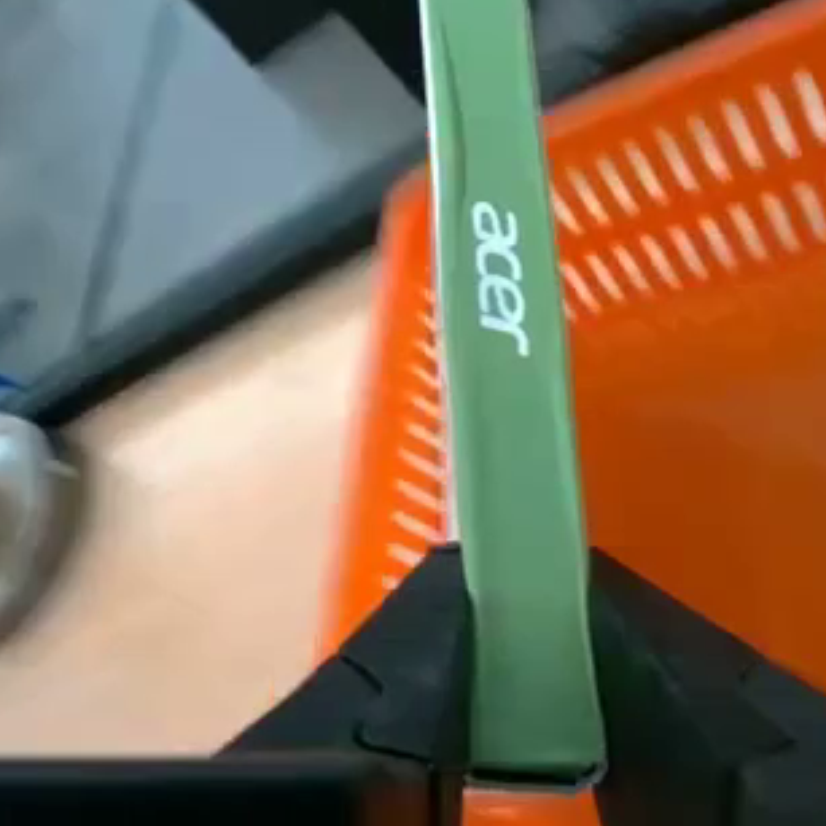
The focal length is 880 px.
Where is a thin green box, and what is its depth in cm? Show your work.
Location: (504, 348)
Edge pixels: (445, 379), (569, 370)
Size in the image = √((569 - 445)² + (379 - 370)²) = 124 px
Real size ≈ 1.4 cm
Depth = focal length × real size / size in the image = 880 × 1.4 / 124 = 9.9 cm
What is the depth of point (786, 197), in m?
0.190
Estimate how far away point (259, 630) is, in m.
0.256
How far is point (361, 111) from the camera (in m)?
2.035
